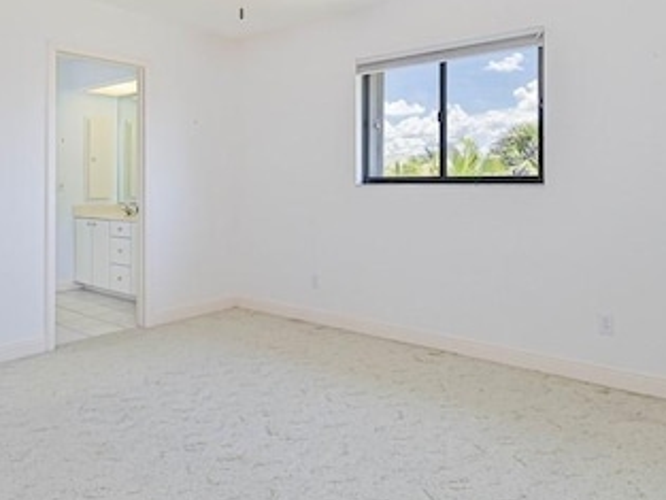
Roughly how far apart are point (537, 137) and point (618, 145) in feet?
1.53

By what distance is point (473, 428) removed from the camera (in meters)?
2.78

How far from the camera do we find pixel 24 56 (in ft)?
11.3

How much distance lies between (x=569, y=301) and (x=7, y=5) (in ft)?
12.3

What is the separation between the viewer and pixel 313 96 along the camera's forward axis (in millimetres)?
4493

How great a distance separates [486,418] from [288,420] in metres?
0.92

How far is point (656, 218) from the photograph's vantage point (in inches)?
126

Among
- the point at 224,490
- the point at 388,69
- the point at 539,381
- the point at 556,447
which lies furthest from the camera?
the point at 388,69

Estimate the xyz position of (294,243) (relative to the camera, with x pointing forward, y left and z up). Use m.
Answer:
(4.76, 0.33, 0.07)

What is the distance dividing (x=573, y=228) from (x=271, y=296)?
243cm

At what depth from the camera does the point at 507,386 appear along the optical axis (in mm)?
3361

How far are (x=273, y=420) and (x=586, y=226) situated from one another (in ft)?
6.57

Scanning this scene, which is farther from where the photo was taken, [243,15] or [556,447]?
[243,15]

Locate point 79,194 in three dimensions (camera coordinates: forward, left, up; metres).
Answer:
(6.20, 2.80, 0.61)

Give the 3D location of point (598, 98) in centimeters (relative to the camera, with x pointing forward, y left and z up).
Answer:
(332, -142, 84)

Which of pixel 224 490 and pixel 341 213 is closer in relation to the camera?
pixel 224 490

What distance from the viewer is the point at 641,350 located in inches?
130

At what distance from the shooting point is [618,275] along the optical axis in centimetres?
335

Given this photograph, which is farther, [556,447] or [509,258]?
[509,258]

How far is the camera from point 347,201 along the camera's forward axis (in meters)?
4.41

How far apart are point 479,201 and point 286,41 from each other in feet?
6.74

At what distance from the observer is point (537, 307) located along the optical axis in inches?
143

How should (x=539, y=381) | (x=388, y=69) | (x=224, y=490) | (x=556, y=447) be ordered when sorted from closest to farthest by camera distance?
(x=224, y=490), (x=556, y=447), (x=539, y=381), (x=388, y=69)
